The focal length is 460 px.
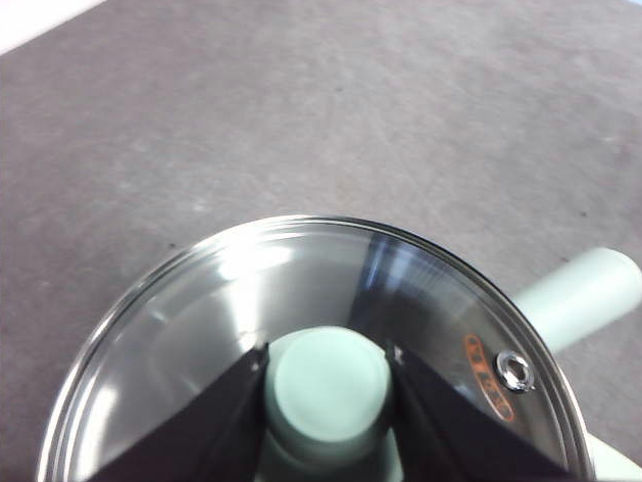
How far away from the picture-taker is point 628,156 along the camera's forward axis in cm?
41.8

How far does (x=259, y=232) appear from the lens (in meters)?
0.174

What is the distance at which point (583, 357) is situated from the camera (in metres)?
0.309

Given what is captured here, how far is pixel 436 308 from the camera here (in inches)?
6.48

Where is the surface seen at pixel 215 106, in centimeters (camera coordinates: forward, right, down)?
(43.0, -9.7, -12.4)

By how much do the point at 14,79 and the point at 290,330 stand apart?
1.412ft

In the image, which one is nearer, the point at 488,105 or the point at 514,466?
the point at 514,466

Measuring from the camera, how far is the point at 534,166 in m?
0.407

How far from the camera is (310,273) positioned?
0.172m

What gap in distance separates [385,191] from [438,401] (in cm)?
30.6

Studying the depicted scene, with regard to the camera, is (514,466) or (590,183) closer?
(514,466)

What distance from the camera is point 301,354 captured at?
10.4 centimetres

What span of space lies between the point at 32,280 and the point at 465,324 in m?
0.297

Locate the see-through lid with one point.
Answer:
[199,325]

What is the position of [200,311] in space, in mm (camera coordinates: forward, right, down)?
(162, -42, 25)

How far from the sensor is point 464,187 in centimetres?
39.0

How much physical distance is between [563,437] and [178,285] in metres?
0.132

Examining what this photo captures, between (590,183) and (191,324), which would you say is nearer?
(191,324)
